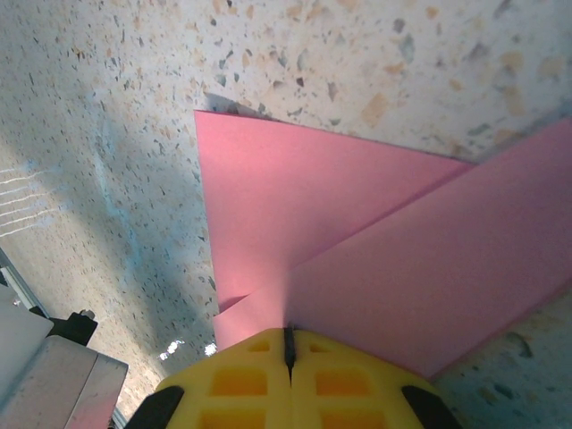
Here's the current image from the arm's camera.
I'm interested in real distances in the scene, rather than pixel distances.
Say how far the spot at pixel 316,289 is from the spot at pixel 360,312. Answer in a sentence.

The Euclidean distance from the spot at pixel 316,289 to the spot at pixel 360,312 measures 1.1 centimeters.

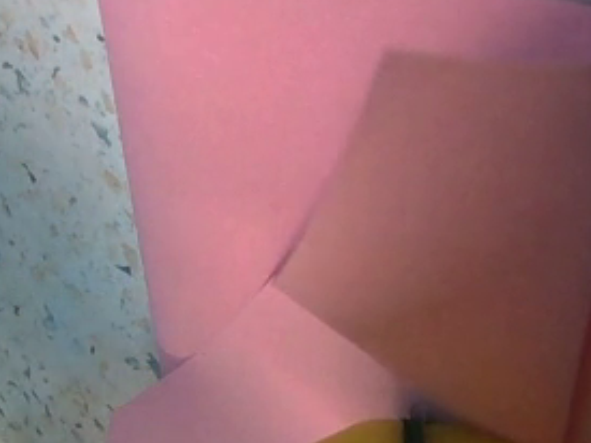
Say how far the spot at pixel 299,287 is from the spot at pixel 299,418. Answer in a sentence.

The Euclidean distance from the spot at pixel 299,287 to the spot at pixel 299,418 measures 1.9 centimeters.

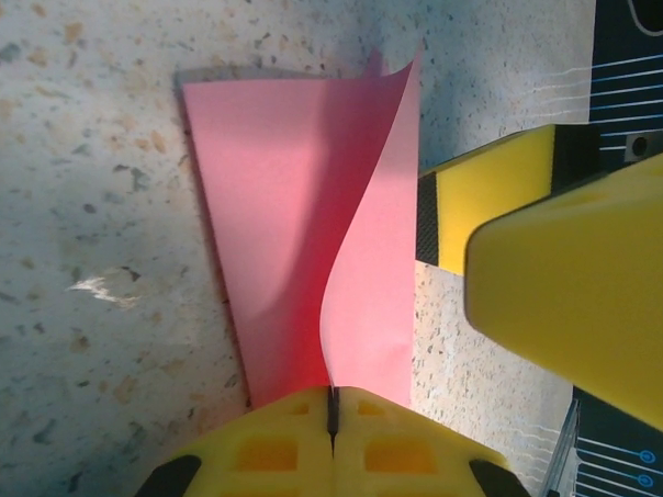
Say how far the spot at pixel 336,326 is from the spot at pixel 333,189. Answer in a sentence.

The Euclidean distance from the spot at pixel 336,326 to the spot at pixel 333,189 measures 3.2 centimeters.

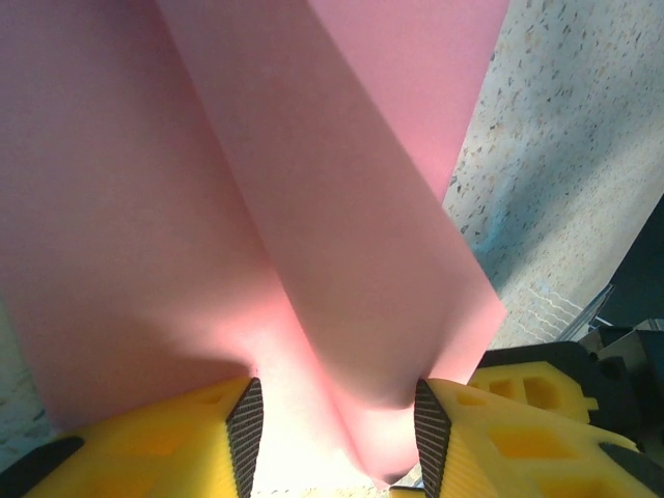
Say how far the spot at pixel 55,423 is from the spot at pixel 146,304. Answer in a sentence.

The Euclidean distance from the spot at pixel 55,423 to the spot at pixel 146,304 measures 2.4 centimeters.

